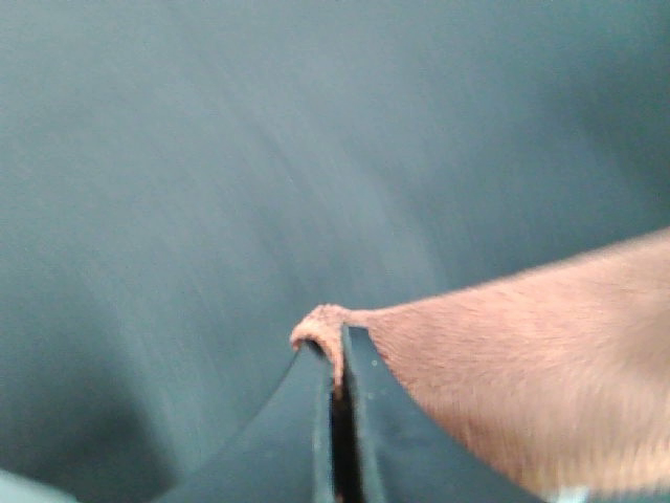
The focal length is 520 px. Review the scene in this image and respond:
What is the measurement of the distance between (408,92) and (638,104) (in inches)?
7.64

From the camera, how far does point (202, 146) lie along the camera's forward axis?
48.2 centimetres

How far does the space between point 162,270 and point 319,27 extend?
32.0cm

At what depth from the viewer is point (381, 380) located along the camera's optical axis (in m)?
0.09

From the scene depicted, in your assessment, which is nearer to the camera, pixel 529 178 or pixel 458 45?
pixel 529 178

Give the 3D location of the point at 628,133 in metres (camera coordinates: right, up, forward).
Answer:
(0.241, 0.077, 0.425)

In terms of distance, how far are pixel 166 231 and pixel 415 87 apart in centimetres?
26.2

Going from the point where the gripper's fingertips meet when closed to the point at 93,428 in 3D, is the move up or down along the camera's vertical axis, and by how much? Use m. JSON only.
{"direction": "down", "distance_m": 0.098}

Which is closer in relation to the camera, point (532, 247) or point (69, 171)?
point (532, 247)

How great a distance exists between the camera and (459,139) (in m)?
0.45

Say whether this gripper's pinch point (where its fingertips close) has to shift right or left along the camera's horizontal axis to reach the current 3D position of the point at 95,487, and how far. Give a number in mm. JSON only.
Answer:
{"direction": "left", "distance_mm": 144}

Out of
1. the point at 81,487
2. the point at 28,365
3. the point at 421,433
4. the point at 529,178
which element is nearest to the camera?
the point at 421,433

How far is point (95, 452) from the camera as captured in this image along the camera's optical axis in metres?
0.33

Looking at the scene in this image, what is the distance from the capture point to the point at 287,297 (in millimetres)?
379

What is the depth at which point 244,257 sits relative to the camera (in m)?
0.40

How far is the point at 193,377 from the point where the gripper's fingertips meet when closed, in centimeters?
25.8

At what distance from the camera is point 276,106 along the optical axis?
19.74 inches

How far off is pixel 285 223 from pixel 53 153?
0.25m

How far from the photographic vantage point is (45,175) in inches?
19.07

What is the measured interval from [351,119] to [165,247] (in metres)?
0.20

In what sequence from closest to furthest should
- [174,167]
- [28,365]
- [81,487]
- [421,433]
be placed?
[421,433] < [81,487] < [28,365] < [174,167]

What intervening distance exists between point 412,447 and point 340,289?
0.31m

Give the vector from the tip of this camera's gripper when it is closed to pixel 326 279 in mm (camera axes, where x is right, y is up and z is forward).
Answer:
(-5, -6, 263)

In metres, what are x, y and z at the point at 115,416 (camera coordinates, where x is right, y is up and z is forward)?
(-0.143, -0.124, 0.342)

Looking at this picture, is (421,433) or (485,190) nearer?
(421,433)

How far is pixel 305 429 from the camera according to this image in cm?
7.6

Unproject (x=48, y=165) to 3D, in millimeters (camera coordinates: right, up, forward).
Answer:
(-268, 60, 492)
